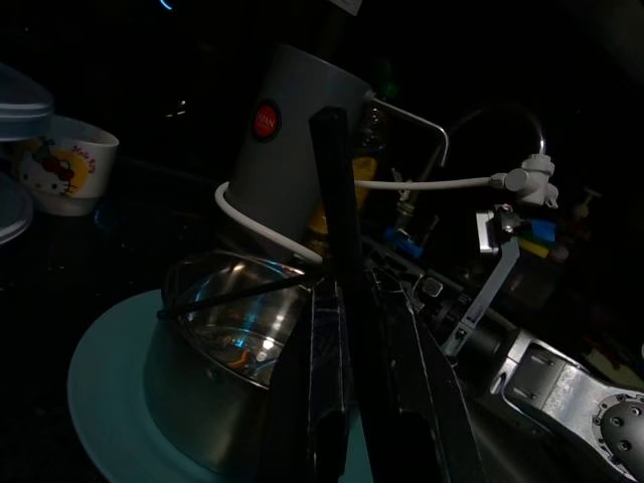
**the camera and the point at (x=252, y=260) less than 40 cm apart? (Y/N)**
Y

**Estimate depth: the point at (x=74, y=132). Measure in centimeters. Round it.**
42

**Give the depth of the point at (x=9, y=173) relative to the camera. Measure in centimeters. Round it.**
40

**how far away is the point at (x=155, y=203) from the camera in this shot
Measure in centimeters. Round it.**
51

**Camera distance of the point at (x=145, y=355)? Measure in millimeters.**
261

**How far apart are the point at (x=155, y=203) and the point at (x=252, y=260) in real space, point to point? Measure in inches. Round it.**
12

